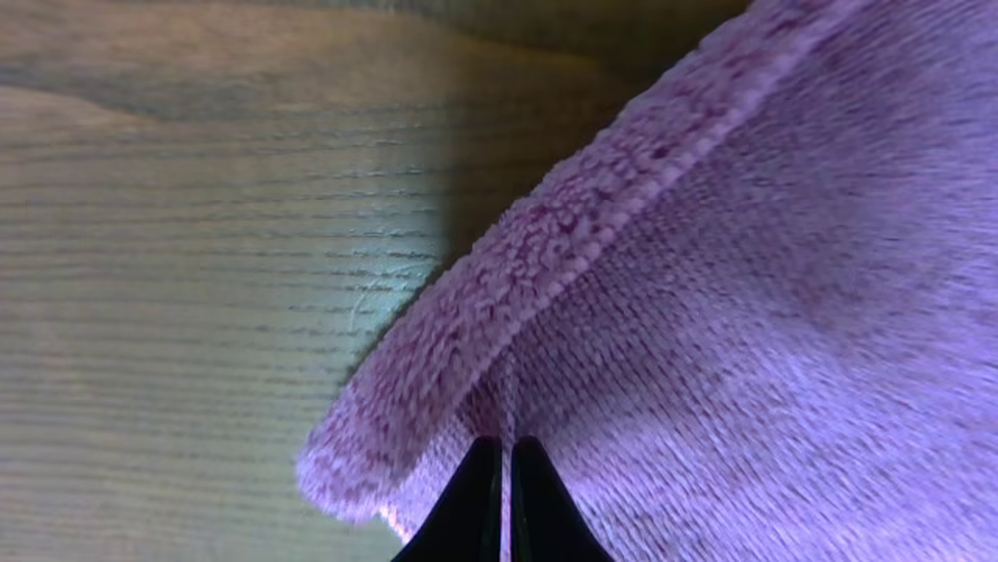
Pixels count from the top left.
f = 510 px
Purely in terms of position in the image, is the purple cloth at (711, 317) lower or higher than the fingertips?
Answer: Higher.
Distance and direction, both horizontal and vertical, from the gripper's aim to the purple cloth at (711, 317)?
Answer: Right by 37 millimeters, then up by 28 millimeters.
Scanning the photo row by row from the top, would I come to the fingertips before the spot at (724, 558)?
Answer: Yes.
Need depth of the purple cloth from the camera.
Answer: 88 millimeters.
